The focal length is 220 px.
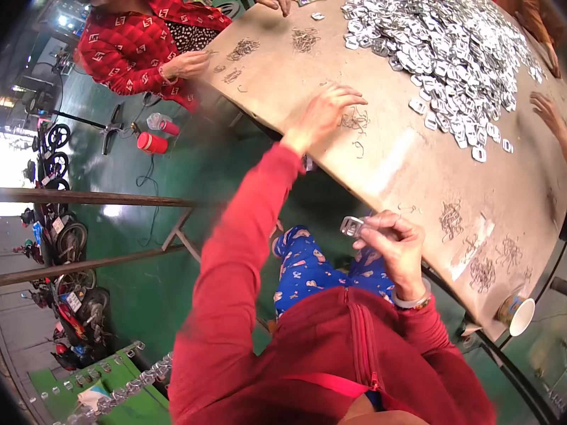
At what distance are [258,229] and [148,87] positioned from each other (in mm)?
564

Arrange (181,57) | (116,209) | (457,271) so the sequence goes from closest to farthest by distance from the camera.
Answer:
(457,271) < (181,57) < (116,209)

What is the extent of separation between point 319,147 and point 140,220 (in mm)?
1776

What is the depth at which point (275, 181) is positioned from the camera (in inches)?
12.99

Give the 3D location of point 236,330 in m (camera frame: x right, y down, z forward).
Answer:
(-0.050, 0.122, 0.198)

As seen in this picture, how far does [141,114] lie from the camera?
1630mm

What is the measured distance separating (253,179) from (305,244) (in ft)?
1.420

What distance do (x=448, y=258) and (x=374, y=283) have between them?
21.4cm

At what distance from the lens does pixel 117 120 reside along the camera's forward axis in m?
1.796

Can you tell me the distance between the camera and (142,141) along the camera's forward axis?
1.299 meters

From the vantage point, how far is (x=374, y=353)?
225mm

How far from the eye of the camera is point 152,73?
1.450 ft

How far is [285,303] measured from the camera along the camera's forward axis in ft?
1.675

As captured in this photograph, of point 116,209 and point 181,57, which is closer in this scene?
point 181,57

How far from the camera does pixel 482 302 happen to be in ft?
0.993

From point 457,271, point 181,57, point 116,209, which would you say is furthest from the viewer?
point 116,209

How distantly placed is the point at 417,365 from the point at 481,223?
13.18 inches

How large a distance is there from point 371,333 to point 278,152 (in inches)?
11.94

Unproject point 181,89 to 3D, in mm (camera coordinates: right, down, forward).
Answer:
(-377, -449, 637)

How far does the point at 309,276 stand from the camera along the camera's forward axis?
21.92 inches

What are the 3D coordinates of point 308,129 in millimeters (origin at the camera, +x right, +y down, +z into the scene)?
(41, -137, 339)
